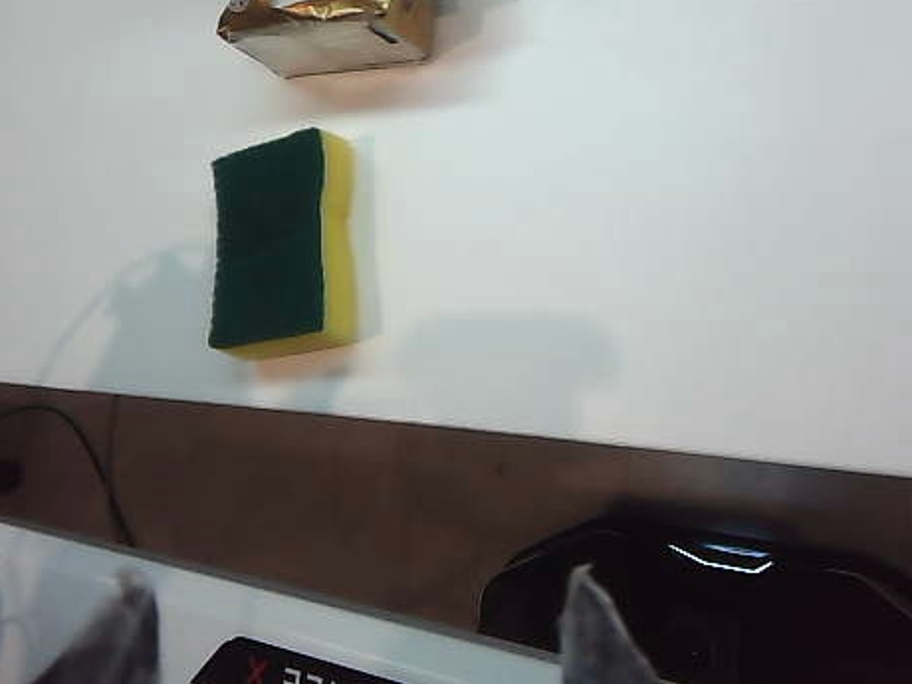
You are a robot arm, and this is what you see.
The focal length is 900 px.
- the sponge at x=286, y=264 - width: 6.8 cm
